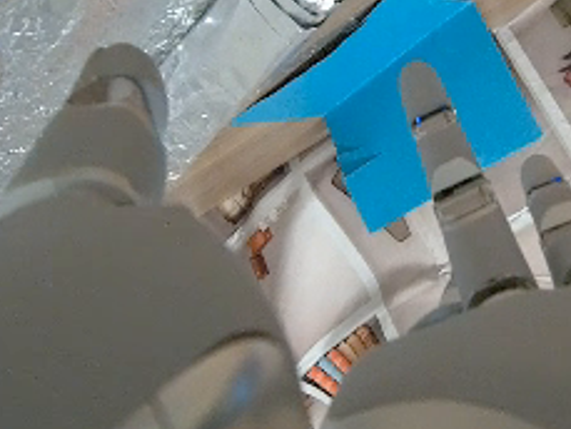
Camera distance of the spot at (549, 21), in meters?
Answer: 0.573
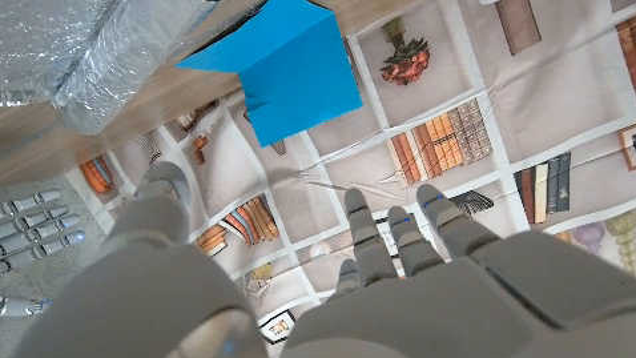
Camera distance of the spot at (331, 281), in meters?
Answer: 0.715
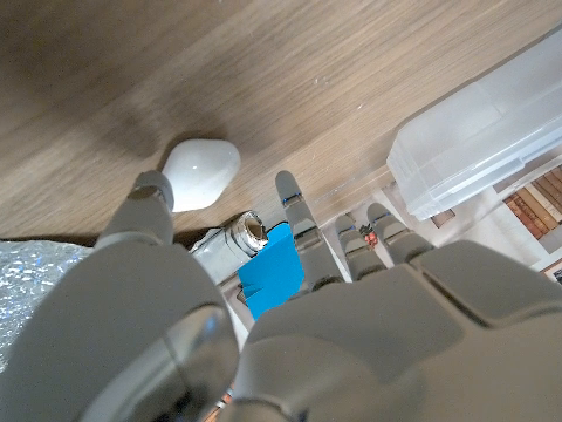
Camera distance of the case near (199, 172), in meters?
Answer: 0.157
